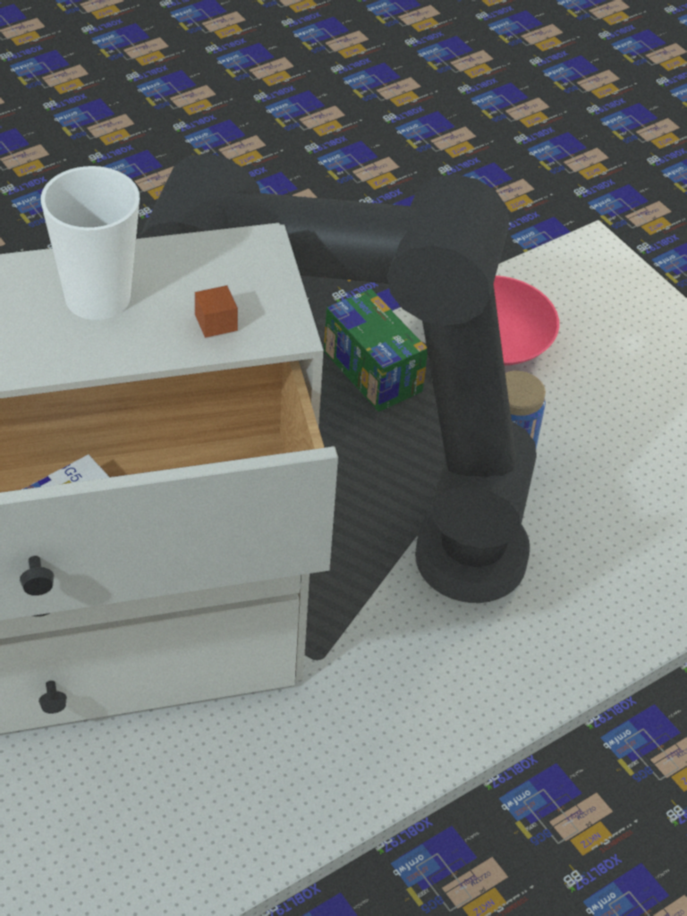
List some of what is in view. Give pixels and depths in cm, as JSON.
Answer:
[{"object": "cup", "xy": [93, 250], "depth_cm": 138.2}, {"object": "block", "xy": [216, 311], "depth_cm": 142.6}]

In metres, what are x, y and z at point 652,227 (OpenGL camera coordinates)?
(0.672, 0.501, -3.727)

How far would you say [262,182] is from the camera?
375.7cm

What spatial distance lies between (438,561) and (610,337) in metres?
0.46

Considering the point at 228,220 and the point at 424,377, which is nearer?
the point at 228,220

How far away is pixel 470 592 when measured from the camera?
1872 millimetres

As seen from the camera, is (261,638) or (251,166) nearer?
(261,638)

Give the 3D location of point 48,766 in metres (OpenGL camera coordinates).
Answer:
(-0.297, -0.311, -1.729)

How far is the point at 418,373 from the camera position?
2065 mm

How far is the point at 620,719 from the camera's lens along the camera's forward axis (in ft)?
9.47

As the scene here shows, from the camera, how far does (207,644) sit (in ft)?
5.59

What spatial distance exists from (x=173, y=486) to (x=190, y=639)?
367mm

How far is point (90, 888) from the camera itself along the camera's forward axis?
1.64 meters

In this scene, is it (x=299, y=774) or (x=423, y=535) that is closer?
(x=299, y=774)

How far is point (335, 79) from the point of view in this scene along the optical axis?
401.8 centimetres

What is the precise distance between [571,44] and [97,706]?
2840 millimetres

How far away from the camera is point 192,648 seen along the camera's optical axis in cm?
170.3

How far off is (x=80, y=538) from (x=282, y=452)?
26.0 cm
